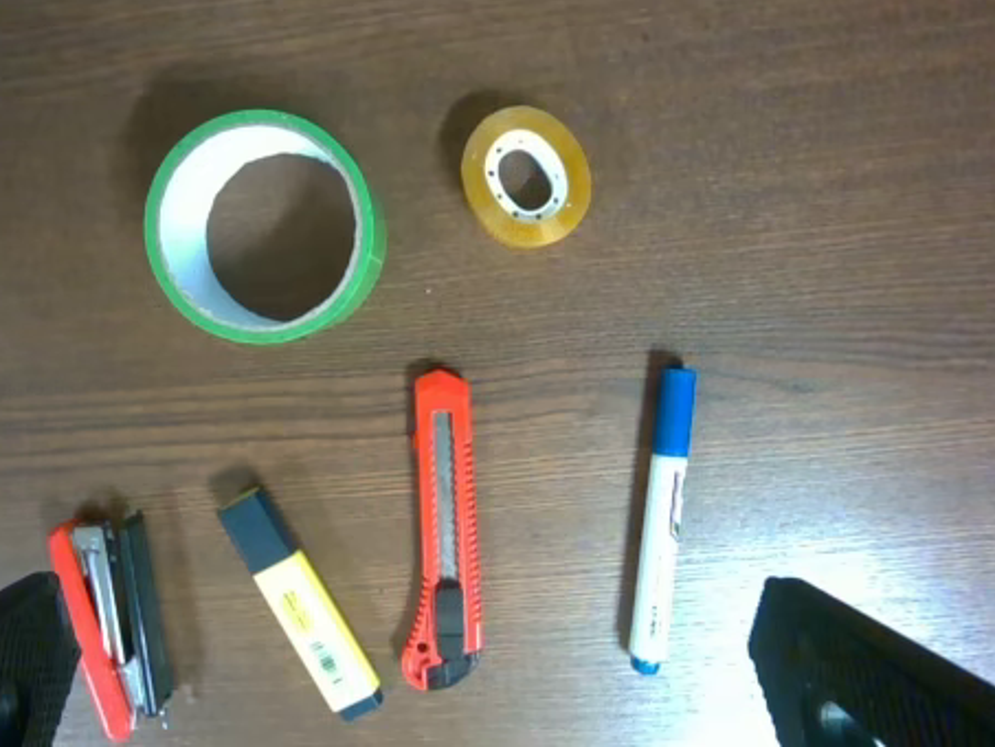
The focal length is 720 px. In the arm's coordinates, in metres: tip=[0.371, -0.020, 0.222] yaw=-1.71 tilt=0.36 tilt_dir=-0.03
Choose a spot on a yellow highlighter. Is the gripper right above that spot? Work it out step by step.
Yellow highlighter: pixel (284, 574)
Spot straight below the gripper: (440, 395)
Error right in the image ≈ -0.068 m
Error up in the image ≈ -0.081 m
Image right, in the arm's axes = (cos(yaw), sin(yaw)) = (cos(-1.71), sin(-1.71)) = (-0.139, -0.990)
Image up, in the arm's axes = (-sin(yaw), cos(yaw)) = (0.990, -0.139)
Move = error right · image right + error up · image up = -0.068 · (-0.139, -0.990) + (-0.081) · (0.990, -0.139) = (-0.071, 0.079) m
Target = tip + move = (0.371, -0.020) + (-0.071, 0.079) = (0.300, 0.059) m
Distance to move = √((-0.071)² + 0.079²) = 0.106 m
Lined up (within 0.02 m)? 0.106 ≥ 0.02, so no
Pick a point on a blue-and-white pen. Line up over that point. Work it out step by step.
Blue-and-white pen: pixel (651, 627)
Spot straight below the gripper: (440, 395)
Error right in the image ≈ 0.096 m
Error up in the image ≈ -0.104 m
Image right, in the arm's axes = (cos(yaw), sin(yaw)) = (cos(-1.71), sin(-1.71)) = (-0.139, -0.990)
Image up, in the arm's axes = (-sin(yaw), cos(yaw)) = (0.990, -0.139)
Move = error right · image right + error up · image up = 0.096 · (-0.139, -0.990) + (-0.104) · (0.990, -0.139) = (-0.116, -0.081) m
Target = tip + move = (0.371, -0.020) + (-0.116, -0.081) = (0.255, -0.101) m
Distance to move = √((-0.116)² + (-0.081)²) = 0.141 m
Lined up before the move (within 0.02 m)? 0.141 ≥ 0.02, so no
